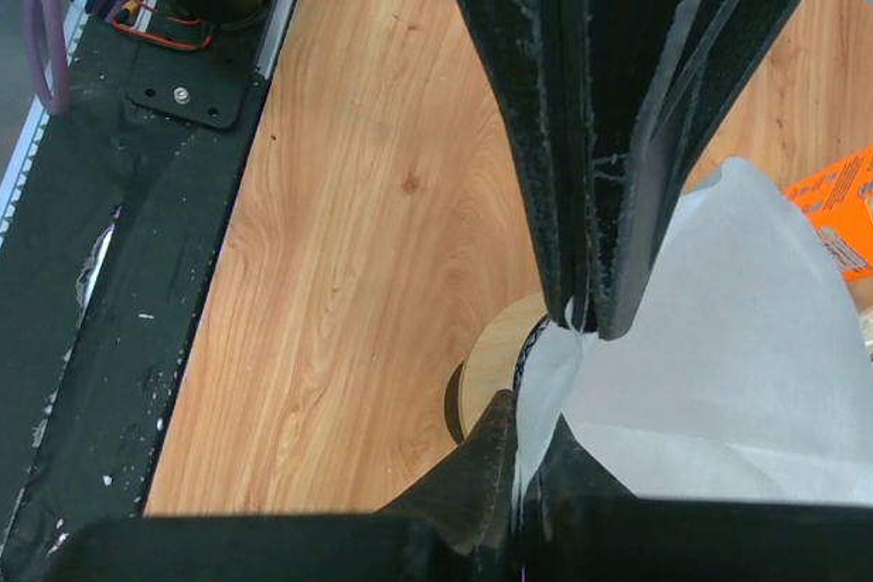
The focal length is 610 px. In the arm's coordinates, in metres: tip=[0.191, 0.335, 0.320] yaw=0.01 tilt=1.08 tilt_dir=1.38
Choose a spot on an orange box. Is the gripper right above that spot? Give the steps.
Orange box: at (834, 191)
Going straight down, the gripper lands at: (370, 430)
Offset right in the picture ≈ 0.325 m
Offset up in the picture ≈ 0.176 m
Picture right, in the arm's axes = (cos(yaw), sin(yaw)) = (cos(0.01), sin(0.01)) = (1.000, 0.010)
Picture up, in the arm's axes = (-sin(yaw), cos(yaw)) = (-0.010, 1.000)
Move = offset right × picture right + offset up × picture up = 0.325 × (1.000, 0.010) + 0.176 × (-0.010, 1.000) = (0.323, 0.179) m
New position = tip + move = (0.191, 0.335) + (0.323, 0.179) = (0.514, 0.514) m
Distance to move = √(0.323² + 0.179²) = 0.369 m
Lined up (within 0.02 m)? 0.369 ≥ 0.02, so no
